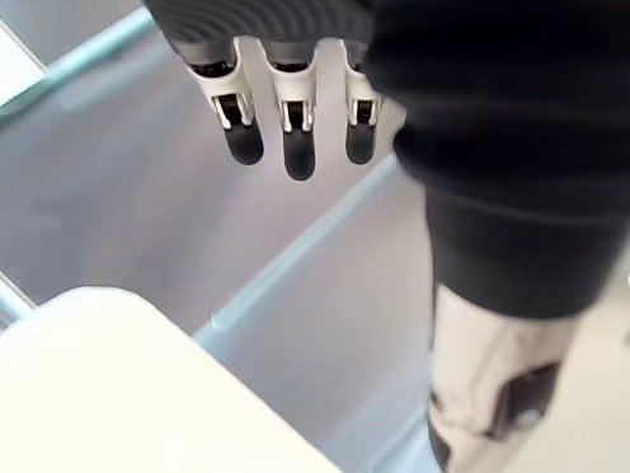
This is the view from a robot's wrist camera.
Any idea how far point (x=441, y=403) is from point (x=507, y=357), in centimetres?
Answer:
4.4
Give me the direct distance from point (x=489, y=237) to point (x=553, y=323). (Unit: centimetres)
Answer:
2.6
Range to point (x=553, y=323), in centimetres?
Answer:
7.5
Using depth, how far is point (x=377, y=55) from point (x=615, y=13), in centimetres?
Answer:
3.2
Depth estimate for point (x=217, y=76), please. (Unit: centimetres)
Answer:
15.5
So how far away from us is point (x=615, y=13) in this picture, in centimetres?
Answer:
4.6
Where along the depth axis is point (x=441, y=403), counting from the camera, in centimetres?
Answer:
15.2
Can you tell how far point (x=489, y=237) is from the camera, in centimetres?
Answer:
6.6
